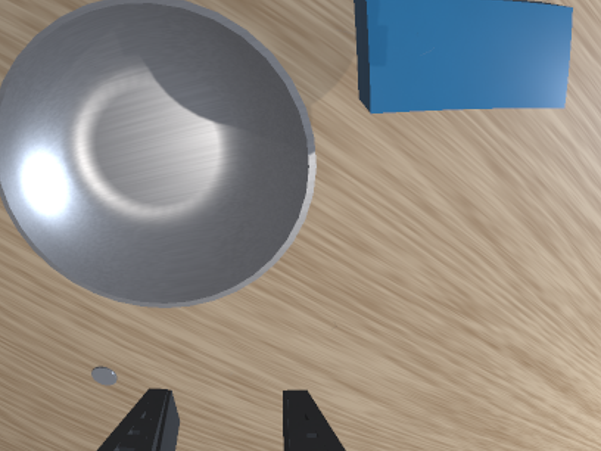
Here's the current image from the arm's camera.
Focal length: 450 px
[INFO] which farther the block near (x=460, y=52) or the bowl near (x=152, y=152): The bowl.
[INFO] est. distance the block near (x=460, y=52) to the bowl near (x=152, y=152): 14.4 cm.
[INFO] distance from camera to the spot at (x=343, y=196): 22.8 cm.
[INFO] the spot at (x=517, y=67) / the coin near (x=103, y=375) distance: 30.7 cm.
[INFO] closer to camera (the spot at (x=371, y=115) vs the coin near (x=103, y=375)): The spot at (x=371, y=115).
[INFO] farther from viewpoint the spot at (x=560, y=347) vs the spot at (x=517, y=67): The spot at (x=560, y=347).
